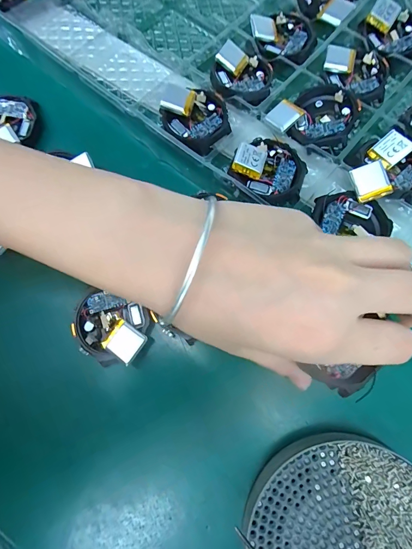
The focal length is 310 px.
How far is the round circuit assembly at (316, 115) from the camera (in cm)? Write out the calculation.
Edges: (271, 110), (346, 144)
Actual size ≈ 6.2 cm
Apparent size = √((346 − 271)² + (144 − 110)²) = 82 px
Depth = focal length × actual size / apparent size = 310 × 6.2 / 82 = 23.4 cm
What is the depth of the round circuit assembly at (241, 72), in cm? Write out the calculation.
Edges: (214, 59), (270, 92)
Actual size ≈ 5.1 cm
Apparent size = √((270 − 214)² + (92 − 59)²) = 65 px
Depth = focal length × actual size / apparent size = 310 × 5.1 / 65 = 24.3 cm
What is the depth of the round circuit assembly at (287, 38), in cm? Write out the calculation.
Edges: (253, 37), (316, 37)
Actual size ≈ 5.3 cm
Apparent size = 316 − 253 = 63 px
Depth = focal length × actual size / apparent size = 310 × 5.3 / 63 = 26.1 cm
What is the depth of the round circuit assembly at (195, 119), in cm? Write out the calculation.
Edges: (160, 119), (228, 119)
Actual size ≈ 5.1 cm
Apparent size = 228 − 160 = 68 px
Depth = focal length × actual size / apparent size = 310 × 5.1 / 68 = 23.2 cm
